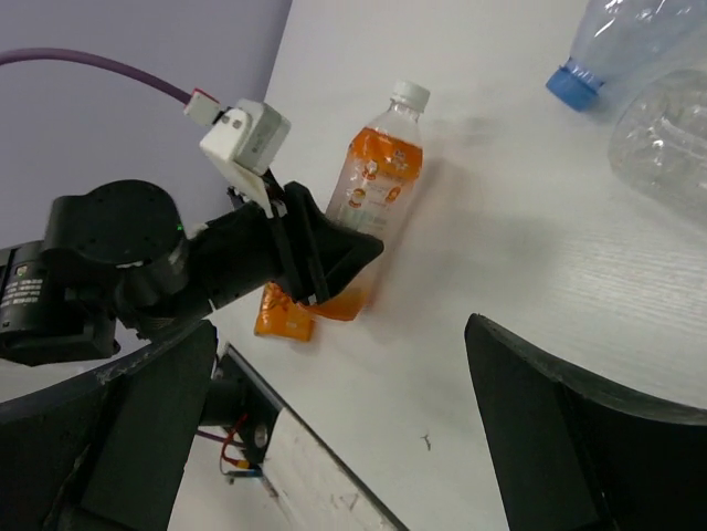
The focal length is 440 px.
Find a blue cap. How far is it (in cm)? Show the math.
Position in the image: (566, 85)
Edges: (553, 76), (591, 104)
Apparent size = sqrt((591 - 553)^2 + (104 - 76)^2) = 47 px
Actual size: about 3.1 cm
Depth = focal length * actual size / apparent size = 440 * 3.1 / 47 = 29.0 cm
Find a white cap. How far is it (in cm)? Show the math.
Position in the image: (409, 93)
Edges: (394, 87), (426, 102)
Apparent size = sqrt((426 - 394)^2 + (102 - 87)^2) = 35 px
Actual size: about 2.9 cm
Depth = focal length * actual size / apparent size = 440 * 2.9 / 35 = 36.5 cm
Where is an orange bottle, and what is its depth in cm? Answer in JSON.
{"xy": [371, 196], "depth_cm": 36.8}
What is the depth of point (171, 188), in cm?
76.6
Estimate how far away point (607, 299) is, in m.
0.267
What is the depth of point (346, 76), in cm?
57.2
